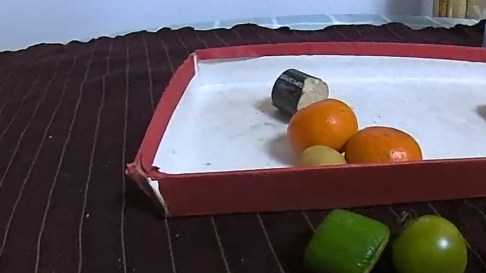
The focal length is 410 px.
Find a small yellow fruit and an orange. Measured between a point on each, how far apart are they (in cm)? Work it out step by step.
Small yellow fruit: pixel (316, 155), depth ~ 21.8 cm
Orange: pixel (328, 123), depth ~ 23.3 cm
Difference across the image ~ 2.2 cm
Depth difference = 23.3 - 21.8 = 1.5 cm
Distance = sqrt(difference across the image**2 + depth difference**2) = sqrt(2.2**2 + 1.5**2) = 2.7 cm
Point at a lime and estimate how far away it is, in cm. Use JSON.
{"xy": [429, 252], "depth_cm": 16.2}
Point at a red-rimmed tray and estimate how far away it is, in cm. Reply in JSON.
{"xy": [214, 150], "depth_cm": 27.5}
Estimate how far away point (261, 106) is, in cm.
32.7
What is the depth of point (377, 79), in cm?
36.1
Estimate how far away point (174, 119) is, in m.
0.280
